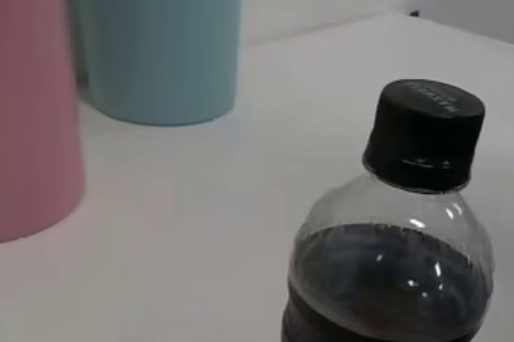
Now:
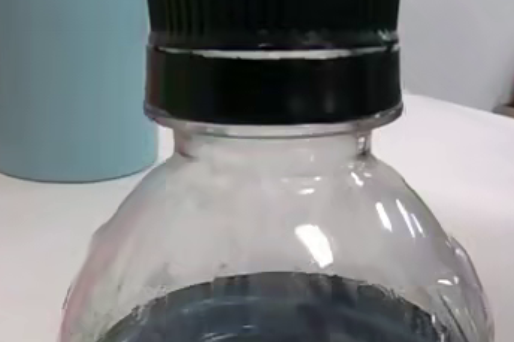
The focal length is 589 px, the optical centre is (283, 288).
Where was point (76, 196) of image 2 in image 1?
[172, 136]
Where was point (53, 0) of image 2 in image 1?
out of view
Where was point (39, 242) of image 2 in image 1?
[152, 176]
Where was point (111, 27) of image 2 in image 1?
out of view
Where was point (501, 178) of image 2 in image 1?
out of view
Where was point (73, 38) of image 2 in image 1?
[173, 3]
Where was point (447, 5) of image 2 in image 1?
out of view
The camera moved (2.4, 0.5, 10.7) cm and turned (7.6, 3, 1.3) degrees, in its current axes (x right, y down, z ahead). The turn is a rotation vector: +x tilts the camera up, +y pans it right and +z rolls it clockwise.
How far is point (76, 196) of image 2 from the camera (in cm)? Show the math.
In image 1: (172, 136)
Lens distortion: small
Without the rotation = (172, 136) rotated by (-7.6, -3, -1.3) degrees = (140, 219)
Parallax in x = 140 - 76 = 64 px
Pixels from centre = 140 - 283 = -143 px
Depth = (focal length * move right - pixels from centre * move ahead) / parallax = (589 * 2.4 - (-143) * 10.7) / 64 = (1413.6 - (-1530.1)) / 64 = 2943.7 / 64 = 46.0 cm
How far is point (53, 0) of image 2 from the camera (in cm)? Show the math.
In image 1: out of view, so can't triangulate
Depth by eye: about 40.6 cm
